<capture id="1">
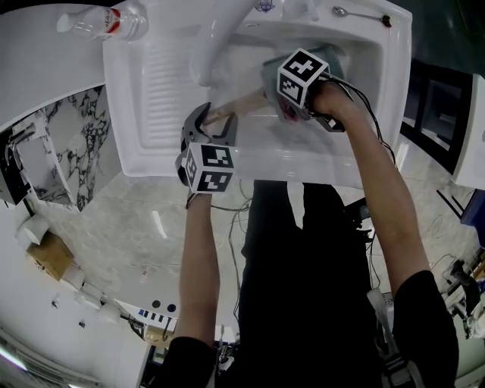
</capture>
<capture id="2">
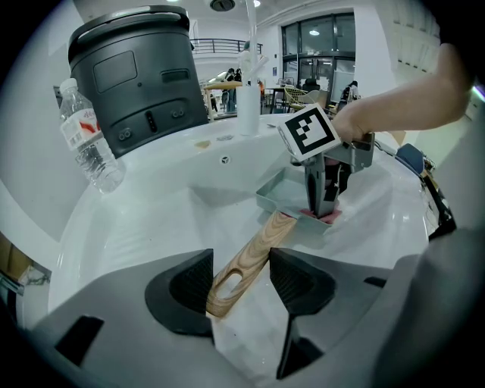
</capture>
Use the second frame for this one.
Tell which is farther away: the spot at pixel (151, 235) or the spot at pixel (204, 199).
spot at pixel (204, 199)
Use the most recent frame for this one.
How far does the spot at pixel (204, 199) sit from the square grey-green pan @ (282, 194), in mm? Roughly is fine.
203
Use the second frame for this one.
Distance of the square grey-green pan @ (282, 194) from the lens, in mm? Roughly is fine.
302
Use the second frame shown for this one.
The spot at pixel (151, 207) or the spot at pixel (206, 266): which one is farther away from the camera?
spot at pixel (151, 207)
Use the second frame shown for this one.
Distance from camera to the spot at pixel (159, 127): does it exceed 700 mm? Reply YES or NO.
NO
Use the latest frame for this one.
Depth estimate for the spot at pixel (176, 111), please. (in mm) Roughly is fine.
385
